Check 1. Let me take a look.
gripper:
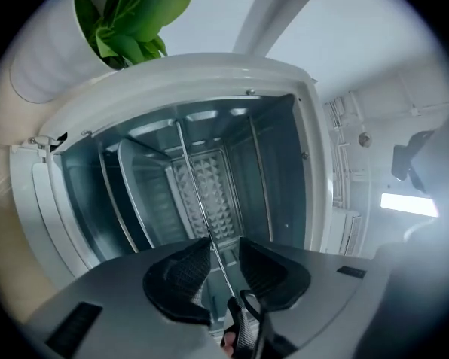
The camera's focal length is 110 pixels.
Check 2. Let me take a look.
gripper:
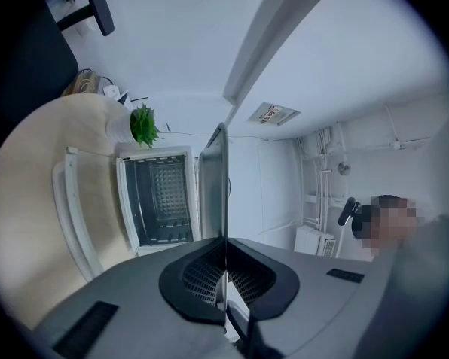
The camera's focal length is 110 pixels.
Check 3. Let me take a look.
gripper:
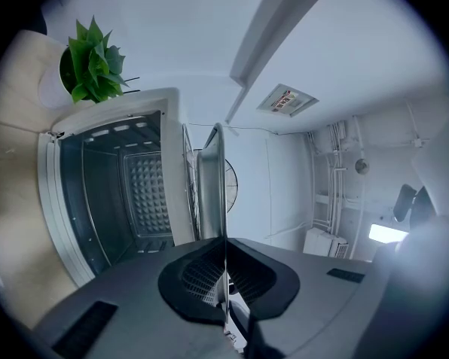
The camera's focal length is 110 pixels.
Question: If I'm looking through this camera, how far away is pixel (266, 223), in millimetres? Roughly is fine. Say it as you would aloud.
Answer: One thousand seven hundred sixty-nine millimetres.

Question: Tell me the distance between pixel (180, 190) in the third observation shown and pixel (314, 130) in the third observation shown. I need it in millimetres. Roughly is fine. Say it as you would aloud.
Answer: Two thousand five hundred twenty-six millimetres.

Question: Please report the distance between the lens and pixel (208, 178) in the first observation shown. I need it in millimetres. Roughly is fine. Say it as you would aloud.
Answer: Three hundred nineteen millimetres.

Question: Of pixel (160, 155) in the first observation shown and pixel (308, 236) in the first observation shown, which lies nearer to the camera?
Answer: Pixel (308, 236) in the first observation shown.

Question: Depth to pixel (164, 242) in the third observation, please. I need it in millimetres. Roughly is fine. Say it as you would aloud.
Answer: Three hundred thirty-eight millimetres.

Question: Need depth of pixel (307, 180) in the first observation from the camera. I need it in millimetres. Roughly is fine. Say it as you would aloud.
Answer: Ninety-seven millimetres.

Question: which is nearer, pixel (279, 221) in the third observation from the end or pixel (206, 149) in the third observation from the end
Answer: Pixel (279, 221) in the third observation from the end.

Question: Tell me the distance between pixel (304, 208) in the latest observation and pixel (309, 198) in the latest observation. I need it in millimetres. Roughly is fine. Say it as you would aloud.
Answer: Two hundred nine millimetres.

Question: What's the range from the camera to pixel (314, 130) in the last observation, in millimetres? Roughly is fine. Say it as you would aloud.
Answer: One thousand six hundred eighty-nine millimetres.

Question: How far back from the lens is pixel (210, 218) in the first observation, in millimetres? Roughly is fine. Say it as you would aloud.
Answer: Three hundred thirty-five millimetres.

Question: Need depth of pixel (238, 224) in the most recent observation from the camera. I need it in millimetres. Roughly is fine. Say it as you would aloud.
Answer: One thousand six hundred forty-nine millimetres.

